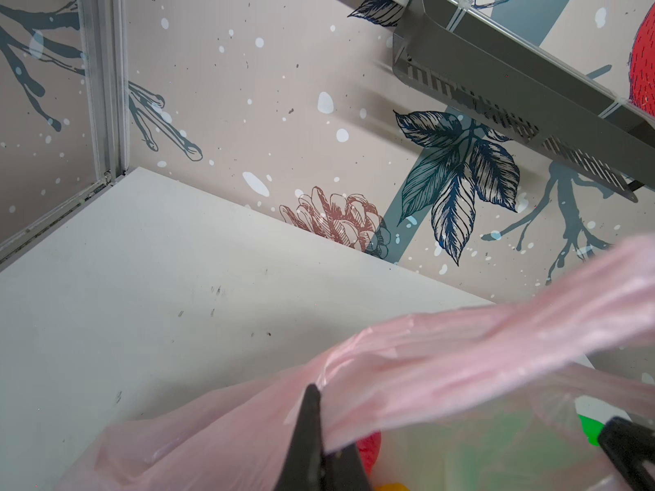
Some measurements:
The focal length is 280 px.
Input: Which is nearer in depth, point column 478, row 209 or point column 138, row 201?
Output: point column 138, row 201
Input: Guess how far point column 70, row 100 is from the lens. Measure in cm.
Output: 41.3
Input: Depth reading at point column 193, row 315? Measure in cm.
Output: 37.4
Input: What's the 3D distance point column 193, row 315 to point column 70, row 100? Measure in cm.
Output: 37.2
